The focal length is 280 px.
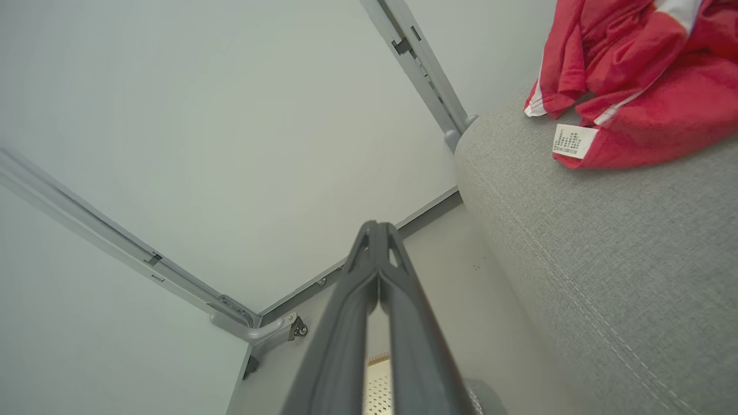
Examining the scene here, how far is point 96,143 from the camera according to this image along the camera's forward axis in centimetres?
73.6

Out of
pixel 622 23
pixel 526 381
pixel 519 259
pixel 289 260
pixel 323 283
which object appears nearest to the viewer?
pixel 622 23

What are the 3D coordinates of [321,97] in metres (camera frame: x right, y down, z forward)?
(-0.116, -0.276, 0.710)

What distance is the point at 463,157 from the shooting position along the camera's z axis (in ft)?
1.51

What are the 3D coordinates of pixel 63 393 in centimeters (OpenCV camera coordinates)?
(-64.0, 39.2, 55.3)

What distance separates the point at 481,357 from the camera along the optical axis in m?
0.54

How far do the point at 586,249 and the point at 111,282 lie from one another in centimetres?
101.4

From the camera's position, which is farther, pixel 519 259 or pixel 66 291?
pixel 66 291

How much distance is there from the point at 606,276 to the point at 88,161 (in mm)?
1117

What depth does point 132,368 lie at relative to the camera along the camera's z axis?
0.67 meters

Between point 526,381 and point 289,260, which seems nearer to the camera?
point 526,381

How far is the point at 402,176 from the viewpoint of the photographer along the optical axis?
825mm

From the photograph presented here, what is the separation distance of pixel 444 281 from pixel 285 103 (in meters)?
0.61

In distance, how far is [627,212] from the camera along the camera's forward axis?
20.5cm

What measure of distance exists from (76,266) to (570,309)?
101.9 centimetres

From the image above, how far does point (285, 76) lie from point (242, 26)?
0.14 m

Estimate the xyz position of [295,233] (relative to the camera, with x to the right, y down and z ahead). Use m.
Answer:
(-0.232, 0.083, 0.910)

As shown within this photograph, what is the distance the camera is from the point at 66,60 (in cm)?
63.2

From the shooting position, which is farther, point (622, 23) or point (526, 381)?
point (526, 381)

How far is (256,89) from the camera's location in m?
0.69

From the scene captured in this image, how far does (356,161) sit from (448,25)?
39.6cm

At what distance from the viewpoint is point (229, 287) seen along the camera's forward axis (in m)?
1.02

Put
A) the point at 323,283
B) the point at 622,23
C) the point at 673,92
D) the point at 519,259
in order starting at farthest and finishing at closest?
the point at 323,283 → the point at 519,259 → the point at 622,23 → the point at 673,92
